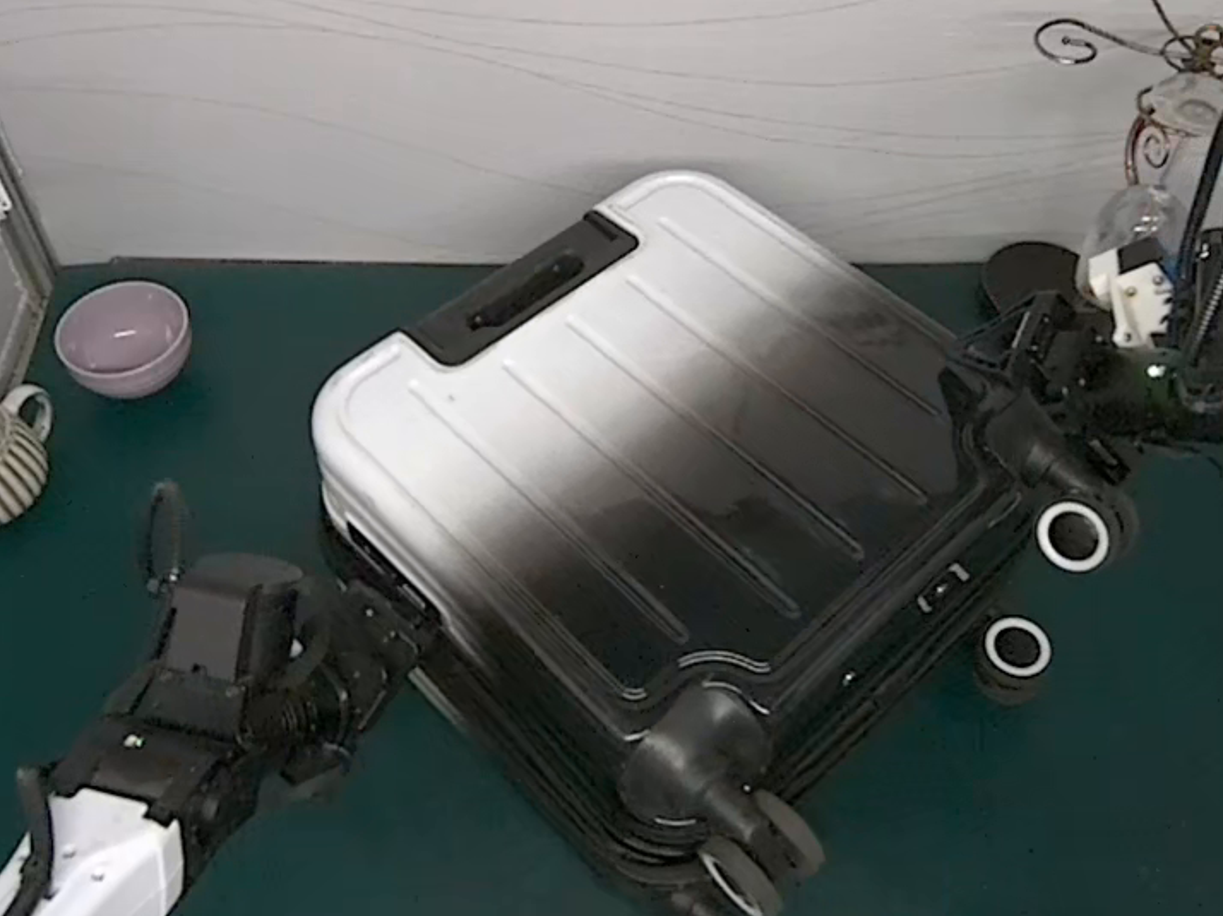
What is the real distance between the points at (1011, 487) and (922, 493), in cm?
6.2
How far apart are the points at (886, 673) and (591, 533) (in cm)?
22.0
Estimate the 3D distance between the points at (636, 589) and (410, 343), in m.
0.255
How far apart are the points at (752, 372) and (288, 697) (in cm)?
37.2
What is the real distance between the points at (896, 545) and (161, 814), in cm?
44.9
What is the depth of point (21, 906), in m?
0.505
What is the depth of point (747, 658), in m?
0.731
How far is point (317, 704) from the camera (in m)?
0.728
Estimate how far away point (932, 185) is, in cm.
122.4
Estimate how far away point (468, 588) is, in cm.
77.3
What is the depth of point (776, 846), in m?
0.688
